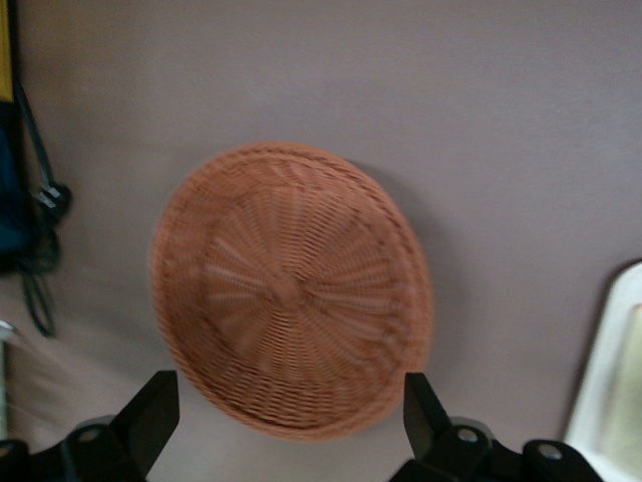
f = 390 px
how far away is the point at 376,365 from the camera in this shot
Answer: about 37.7 centimetres
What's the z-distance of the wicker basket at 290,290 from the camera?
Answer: about 40.9 centimetres
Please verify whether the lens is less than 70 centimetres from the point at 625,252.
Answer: yes
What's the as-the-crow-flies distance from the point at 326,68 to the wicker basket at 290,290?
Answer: about 22.2 centimetres
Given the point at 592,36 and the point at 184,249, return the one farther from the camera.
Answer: the point at 184,249
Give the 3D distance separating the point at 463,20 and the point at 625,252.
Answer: about 23.4 centimetres
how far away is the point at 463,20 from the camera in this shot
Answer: about 32.5 centimetres
